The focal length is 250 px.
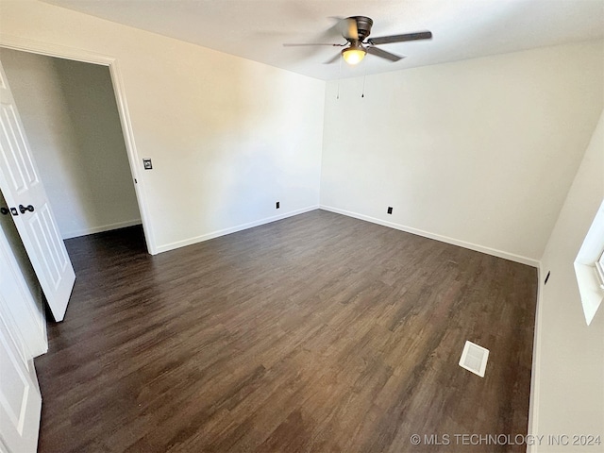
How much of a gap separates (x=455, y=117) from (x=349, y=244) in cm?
224

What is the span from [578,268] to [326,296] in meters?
1.83

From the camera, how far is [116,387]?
154 cm

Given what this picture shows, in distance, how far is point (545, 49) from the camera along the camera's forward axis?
2650mm

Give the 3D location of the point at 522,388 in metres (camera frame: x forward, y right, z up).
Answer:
(1.62, 1.43, -1.05)

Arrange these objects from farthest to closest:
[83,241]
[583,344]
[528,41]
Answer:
[83,241] → [528,41] → [583,344]

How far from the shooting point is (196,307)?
2.26 meters

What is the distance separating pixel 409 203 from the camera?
13.3ft

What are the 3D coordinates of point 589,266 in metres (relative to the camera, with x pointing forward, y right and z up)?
(1.67, 1.93, -0.27)

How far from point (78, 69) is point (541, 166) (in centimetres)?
586

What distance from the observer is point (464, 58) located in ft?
10.0

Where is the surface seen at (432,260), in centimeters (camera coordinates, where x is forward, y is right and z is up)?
(326, 172, -44)

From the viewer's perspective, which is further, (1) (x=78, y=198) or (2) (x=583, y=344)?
(1) (x=78, y=198)

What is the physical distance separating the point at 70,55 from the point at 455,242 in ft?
16.2

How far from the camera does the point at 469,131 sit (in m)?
3.28

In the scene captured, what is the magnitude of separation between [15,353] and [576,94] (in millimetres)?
4939

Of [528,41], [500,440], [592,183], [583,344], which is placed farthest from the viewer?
[528,41]

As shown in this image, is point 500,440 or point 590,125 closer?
point 500,440

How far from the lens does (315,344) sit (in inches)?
75.0

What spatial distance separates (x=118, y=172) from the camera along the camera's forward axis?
383 cm

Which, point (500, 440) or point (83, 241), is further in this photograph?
point (83, 241)

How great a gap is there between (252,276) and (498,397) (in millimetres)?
2238

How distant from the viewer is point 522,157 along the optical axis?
298cm
